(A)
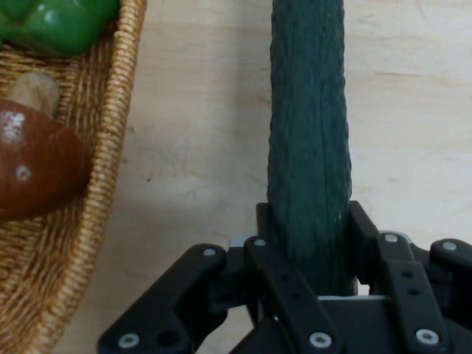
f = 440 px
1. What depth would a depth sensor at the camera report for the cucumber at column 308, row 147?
7.0 in
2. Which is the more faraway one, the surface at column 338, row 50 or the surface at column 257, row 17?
The surface at column 257, row 17
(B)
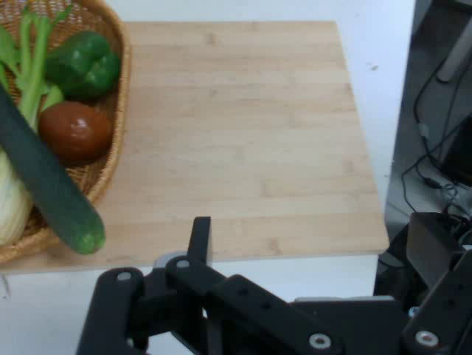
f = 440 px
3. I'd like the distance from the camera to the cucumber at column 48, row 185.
15.5 in
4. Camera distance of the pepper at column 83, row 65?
19.3 in
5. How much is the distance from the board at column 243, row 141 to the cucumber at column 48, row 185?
9.7 in
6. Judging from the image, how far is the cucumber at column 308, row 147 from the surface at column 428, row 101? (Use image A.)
5.4 in
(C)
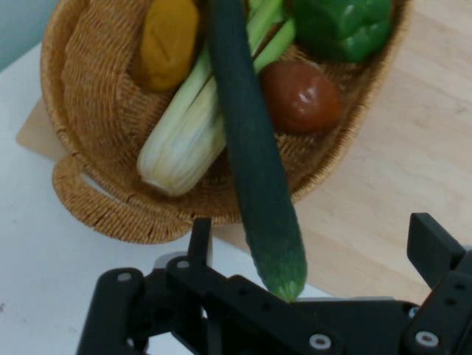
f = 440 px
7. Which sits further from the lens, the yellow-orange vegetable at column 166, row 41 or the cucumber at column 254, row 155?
The yellow-orange vegetable
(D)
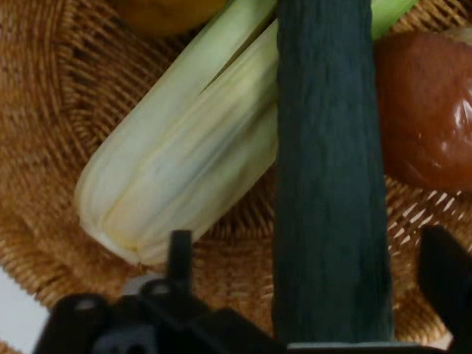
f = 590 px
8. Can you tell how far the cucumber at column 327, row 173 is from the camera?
7.8 in
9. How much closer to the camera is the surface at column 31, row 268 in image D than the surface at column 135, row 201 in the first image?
1.9 in
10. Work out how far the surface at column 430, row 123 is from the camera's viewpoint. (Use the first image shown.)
10.8 in
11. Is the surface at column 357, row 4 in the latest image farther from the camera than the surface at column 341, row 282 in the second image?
No
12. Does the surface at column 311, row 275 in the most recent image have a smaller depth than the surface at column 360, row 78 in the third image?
Yes
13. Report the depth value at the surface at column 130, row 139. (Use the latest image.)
9.3 in
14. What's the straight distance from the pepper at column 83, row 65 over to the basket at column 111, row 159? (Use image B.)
4.7 in
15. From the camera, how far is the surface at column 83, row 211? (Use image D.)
9.1 in
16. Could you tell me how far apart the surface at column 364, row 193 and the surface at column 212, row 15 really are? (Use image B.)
13.4 in
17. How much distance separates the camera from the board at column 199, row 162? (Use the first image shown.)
10.2 in
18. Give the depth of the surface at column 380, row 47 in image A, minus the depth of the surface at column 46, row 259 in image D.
2.7 in
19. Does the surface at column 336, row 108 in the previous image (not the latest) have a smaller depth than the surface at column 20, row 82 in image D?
No
